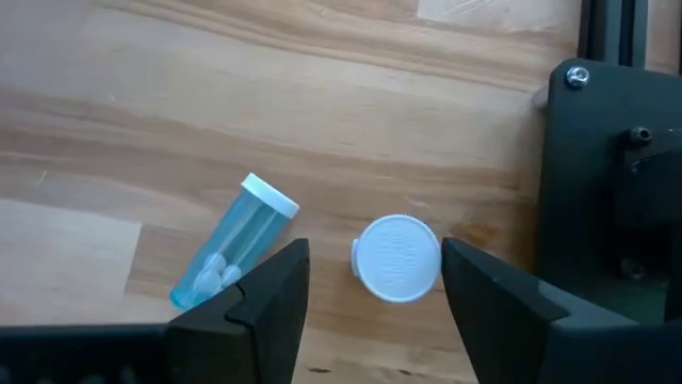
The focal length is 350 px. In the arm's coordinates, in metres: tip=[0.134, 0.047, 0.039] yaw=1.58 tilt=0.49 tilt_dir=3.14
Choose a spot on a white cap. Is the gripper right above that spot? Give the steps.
White cap: at (396, 246)
Where the gripper would land: (381, 250)
Gap right in the picture ≈ 0.004 m
Gap up in the picture ≈ 0.002 m
Picture right, in the arm's axes = (cos(yaw), sin(yaw)) = (cos(1.58), sin(1.58)) = (-0.009, 1.000)
Picture up, in the arm's axes = (-sin(yaw), cos(yaw)) = (-1.000, -0.009)
Move = gap right × picture right + gap up × picture up = 0.004 × (-0.009, 1.000) + 0.002 × (-1.000, -0.009) = (-0.002, 0.004) m
New position = tip + move = (0.134, 0.047) + (-0.002, 0.004) = (0.132, 0.051) m
Length of the move = √((-0.002)² + 0.004²) = 0.004 m
Lined up (within 0.02 m)? 0.004 < 0.02, so yes
